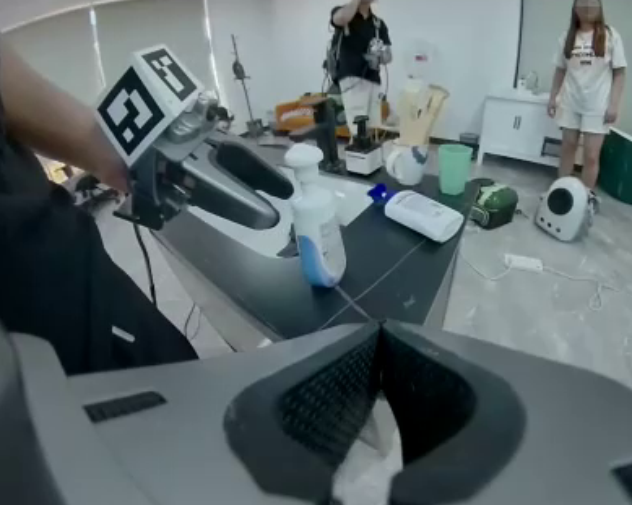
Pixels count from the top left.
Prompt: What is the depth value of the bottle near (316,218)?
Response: Somewhere near 25.4 cm.

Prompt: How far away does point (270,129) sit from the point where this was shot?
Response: Its depth is about 389.3 cm.

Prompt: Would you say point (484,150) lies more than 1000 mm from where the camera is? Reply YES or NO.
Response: YES.

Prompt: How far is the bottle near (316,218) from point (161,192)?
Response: Around 15.1 cm.

